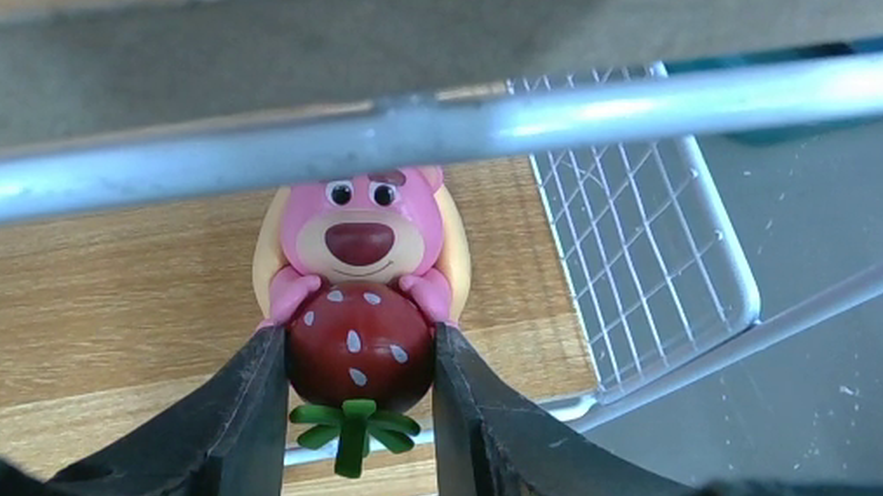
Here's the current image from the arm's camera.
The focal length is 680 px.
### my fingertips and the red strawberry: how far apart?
Distance from the fingertips to the red strawberry: 1.3 cm.

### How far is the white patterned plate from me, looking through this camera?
The camera can't see the white patterned plate from here.

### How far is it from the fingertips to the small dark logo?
I'd need a view that shows the small dark logo, and this one doesn't.

